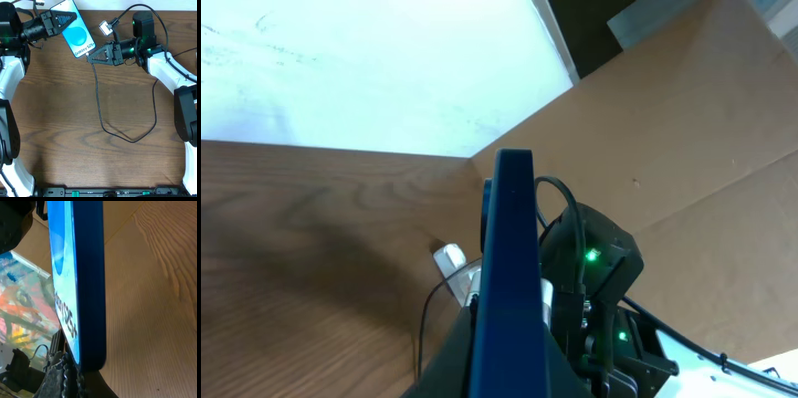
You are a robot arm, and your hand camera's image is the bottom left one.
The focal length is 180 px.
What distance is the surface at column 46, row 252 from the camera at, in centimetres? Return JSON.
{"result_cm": 83.7}
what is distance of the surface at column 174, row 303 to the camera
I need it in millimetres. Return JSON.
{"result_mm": 345}
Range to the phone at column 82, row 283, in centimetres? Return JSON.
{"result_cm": 4.3}
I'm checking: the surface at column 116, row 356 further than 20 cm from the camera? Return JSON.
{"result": true}
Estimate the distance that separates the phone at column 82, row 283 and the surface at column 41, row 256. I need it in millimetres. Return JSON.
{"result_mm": 877}
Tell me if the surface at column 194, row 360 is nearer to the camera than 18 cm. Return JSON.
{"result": false}
